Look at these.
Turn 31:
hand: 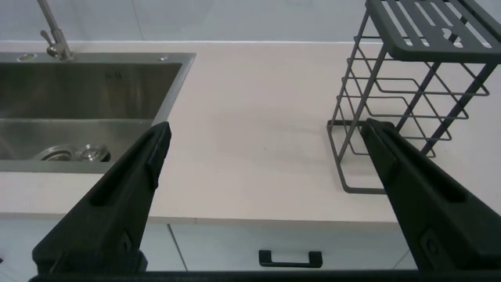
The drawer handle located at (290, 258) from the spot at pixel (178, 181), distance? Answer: 8.9 inches.
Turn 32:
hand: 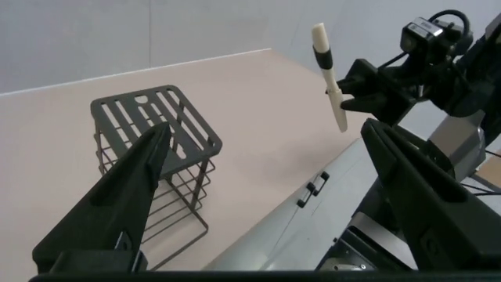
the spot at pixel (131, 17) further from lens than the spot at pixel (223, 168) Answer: Yes.
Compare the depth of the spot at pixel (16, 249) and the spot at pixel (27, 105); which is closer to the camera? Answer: The spot at pixel (16, 249).
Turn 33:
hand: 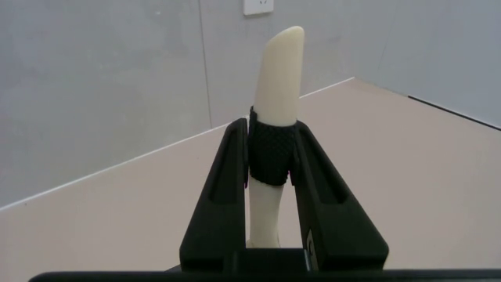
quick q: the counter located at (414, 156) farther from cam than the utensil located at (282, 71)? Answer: Yes.
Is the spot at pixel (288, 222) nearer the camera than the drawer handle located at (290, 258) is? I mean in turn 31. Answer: Yes.
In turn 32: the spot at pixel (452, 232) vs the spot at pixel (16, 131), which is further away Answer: The spot at pixel (16, 131).
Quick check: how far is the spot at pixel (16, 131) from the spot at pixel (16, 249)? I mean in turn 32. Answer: 10.4 inches.
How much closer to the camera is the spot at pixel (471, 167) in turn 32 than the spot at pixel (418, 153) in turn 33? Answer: 6.2 inches.
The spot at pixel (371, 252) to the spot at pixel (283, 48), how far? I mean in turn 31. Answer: 21.7 inches.
